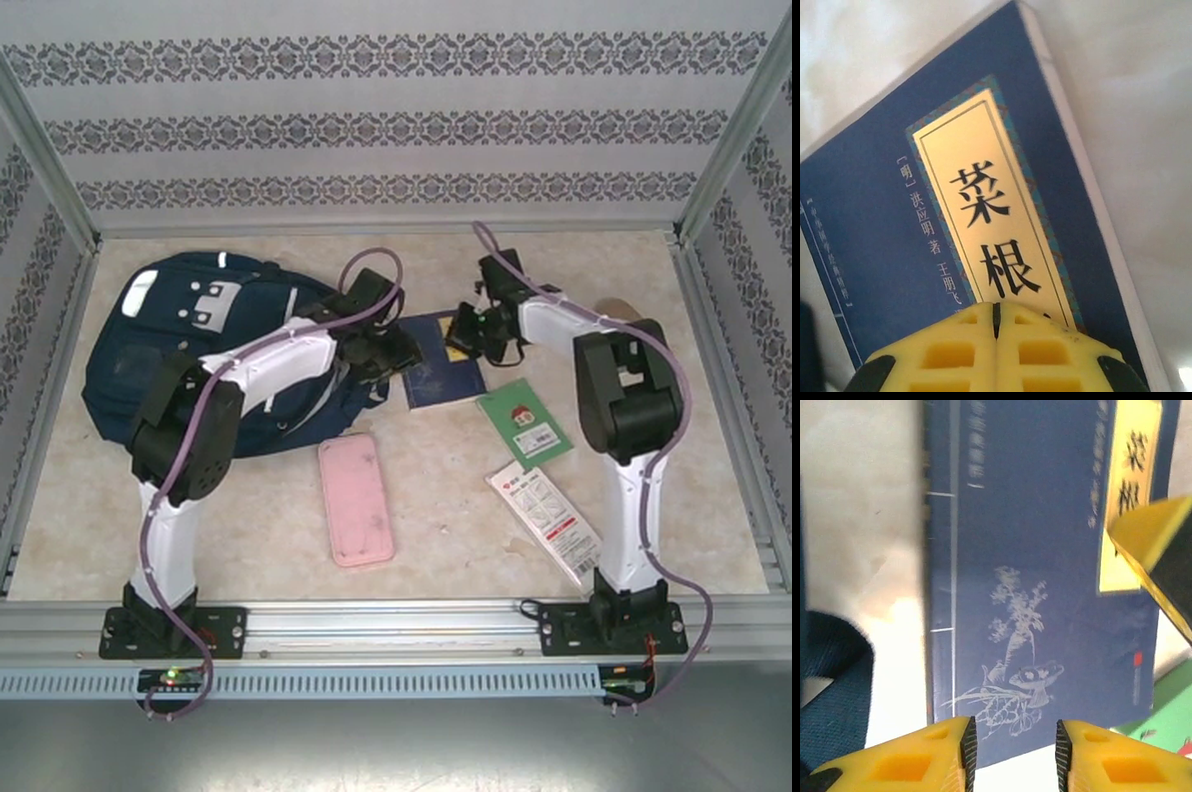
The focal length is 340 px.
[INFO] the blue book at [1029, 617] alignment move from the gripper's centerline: 5 mm to the right, 3 mm up
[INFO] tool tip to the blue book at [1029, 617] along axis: 66 mm
